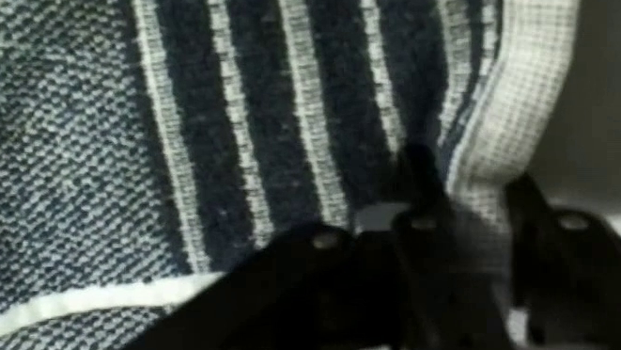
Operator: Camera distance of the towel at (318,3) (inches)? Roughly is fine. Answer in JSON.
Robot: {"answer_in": 6}
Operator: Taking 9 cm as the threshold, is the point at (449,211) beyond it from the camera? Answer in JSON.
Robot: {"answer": true}
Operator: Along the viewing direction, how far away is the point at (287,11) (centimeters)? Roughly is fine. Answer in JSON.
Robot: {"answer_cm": 16}
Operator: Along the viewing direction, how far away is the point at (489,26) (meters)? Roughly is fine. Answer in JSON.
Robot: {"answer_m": 0.15}
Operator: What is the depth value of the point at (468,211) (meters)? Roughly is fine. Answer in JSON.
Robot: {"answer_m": 0.15}
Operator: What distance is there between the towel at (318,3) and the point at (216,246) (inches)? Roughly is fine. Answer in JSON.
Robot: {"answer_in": 3}
